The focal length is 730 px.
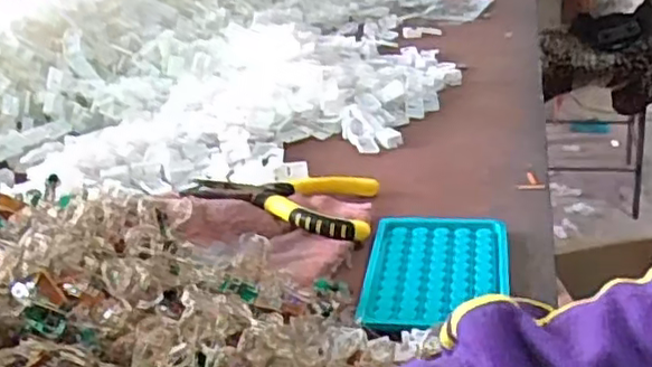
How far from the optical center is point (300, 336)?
42.0cm

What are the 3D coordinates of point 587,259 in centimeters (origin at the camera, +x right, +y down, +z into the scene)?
(52.7, 15.2, 144.5)

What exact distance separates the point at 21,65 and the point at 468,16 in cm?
65.3

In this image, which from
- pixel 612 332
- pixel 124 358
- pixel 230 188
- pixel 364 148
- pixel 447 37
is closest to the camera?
pixel 612 332

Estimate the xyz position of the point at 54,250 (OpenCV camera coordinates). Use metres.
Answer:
(-0.146, 0.036, 0.398)

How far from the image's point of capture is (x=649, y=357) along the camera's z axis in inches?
11.11

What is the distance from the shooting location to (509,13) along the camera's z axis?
1.11 meters

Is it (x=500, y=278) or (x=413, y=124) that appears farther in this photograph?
(x=413, y=124)

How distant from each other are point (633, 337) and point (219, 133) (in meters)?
0.50

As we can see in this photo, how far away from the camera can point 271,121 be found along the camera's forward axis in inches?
29.63

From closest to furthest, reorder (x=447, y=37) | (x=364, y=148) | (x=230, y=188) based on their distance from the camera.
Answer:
1. (x=230, y=188)
2. (x=364, y=148)
3. (x=447, y=37)

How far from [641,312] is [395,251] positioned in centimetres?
26.8

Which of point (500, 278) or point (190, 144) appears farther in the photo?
point (190, 144)

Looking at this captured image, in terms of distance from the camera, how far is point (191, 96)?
81.0 centimetres

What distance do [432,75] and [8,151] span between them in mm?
472

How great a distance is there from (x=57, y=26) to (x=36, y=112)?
13.2cm

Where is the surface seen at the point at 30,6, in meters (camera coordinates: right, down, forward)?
(-0.362, -0.218, 0.905)

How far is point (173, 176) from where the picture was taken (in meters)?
0.68

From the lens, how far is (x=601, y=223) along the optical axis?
1.90 meters

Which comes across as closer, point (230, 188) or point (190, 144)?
point (230, 188)

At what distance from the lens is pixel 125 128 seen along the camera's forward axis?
0.77 metres

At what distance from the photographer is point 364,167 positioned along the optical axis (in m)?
0.69

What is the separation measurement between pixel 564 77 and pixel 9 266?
1.59 meters
